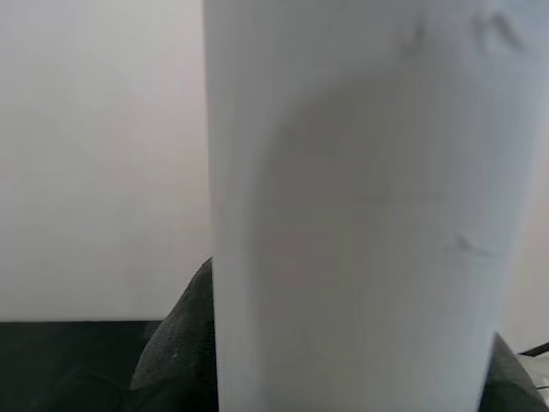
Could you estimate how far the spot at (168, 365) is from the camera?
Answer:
approximately 65 mm
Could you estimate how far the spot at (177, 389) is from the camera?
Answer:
approximately 62 mm
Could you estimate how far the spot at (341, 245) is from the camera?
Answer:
approximately 56 mm
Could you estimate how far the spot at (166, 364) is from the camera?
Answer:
approximately 65 mm
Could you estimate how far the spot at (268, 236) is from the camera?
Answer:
approximately 58 mm
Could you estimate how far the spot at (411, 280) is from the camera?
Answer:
approximately 57 mm
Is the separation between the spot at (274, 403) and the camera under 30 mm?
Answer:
nope
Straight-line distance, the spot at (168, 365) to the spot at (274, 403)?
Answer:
approximately 18 mm
